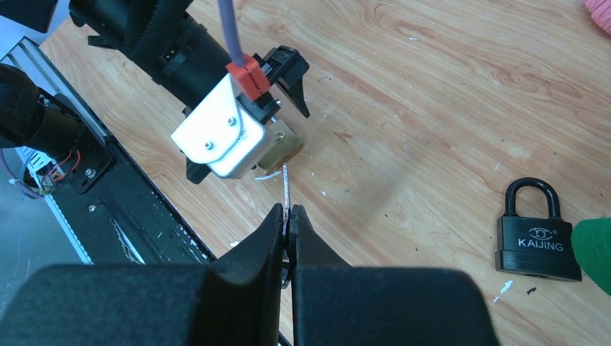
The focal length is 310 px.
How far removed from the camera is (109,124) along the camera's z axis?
0.472 m

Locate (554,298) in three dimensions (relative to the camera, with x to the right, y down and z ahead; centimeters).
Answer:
(21.7, 10.9, 26.4)

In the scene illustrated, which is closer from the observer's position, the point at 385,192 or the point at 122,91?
the point at 385,192

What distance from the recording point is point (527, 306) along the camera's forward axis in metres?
0.267

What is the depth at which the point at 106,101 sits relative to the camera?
49.0 cm

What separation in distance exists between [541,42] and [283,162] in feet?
1.023

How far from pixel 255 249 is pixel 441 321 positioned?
0.065 meters

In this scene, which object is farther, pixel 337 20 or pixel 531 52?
pixel 337 20

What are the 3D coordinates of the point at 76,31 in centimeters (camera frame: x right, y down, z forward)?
(-42.1, -26.0, 57.0)

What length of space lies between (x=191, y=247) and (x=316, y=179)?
0.172m

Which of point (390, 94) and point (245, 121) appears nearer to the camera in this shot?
point (245, 121)

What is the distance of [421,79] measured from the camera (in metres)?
0.357

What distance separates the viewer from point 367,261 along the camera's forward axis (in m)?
0.314

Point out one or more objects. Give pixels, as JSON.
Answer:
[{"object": "key", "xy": [286, 182]}]

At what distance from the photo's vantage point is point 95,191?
17.12 inches

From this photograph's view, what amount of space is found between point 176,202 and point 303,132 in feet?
0.611

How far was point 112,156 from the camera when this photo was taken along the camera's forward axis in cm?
44.5

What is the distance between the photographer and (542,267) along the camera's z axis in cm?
24.9
